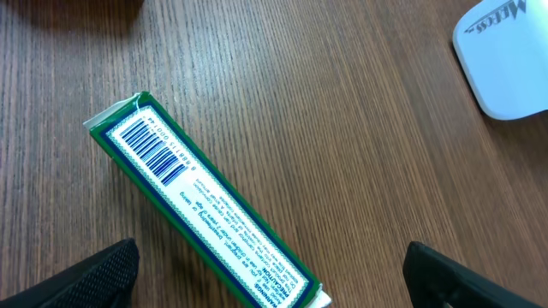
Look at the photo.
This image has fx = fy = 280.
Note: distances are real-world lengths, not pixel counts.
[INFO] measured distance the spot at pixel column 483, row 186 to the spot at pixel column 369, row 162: 9 centimeters.
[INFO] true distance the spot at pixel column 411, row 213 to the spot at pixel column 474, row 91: 12 centimeters.
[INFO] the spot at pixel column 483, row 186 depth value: 19 centimeters.
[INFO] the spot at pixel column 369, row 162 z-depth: 16 centimeters.
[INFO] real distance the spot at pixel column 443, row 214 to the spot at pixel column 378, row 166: 5 centimeters.
